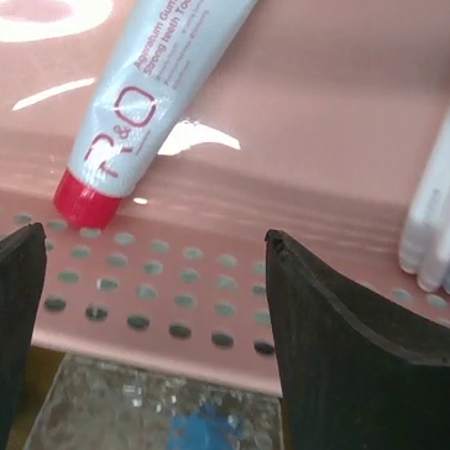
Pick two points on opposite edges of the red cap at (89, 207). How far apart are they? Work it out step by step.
Real span ≈ 2.5 cm
Opposite edges: (55, 189), (110, 218)
Apparent span = sqrt((110 - 55)^2 + (218 - 189)^2) = 62 px
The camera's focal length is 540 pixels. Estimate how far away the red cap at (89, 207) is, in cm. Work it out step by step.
Depth = focal length * real span / apparent span = 540 * 2.5 / 62 = 21.8 cm
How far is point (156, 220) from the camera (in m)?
0.24
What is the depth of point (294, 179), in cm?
23.1
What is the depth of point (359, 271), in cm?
23.3
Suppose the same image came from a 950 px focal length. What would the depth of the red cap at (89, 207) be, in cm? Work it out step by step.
Depth = focal length * real span / apparent span = 950 * 2.5 / 62 = 38.3 cm
